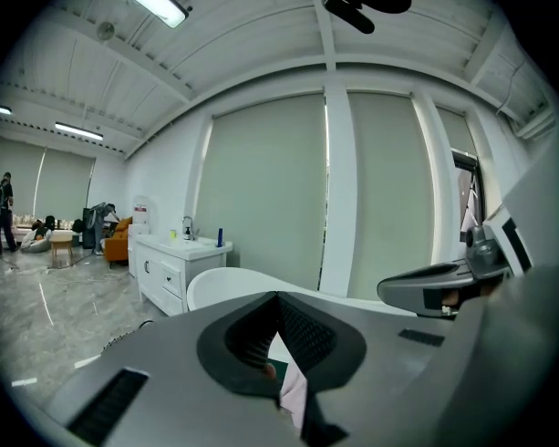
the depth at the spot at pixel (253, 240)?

133cm

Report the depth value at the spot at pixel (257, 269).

130cm

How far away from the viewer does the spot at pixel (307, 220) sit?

118cm

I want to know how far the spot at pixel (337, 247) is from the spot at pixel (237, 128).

176cm

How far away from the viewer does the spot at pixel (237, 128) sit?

150cm

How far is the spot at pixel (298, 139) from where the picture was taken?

124cm

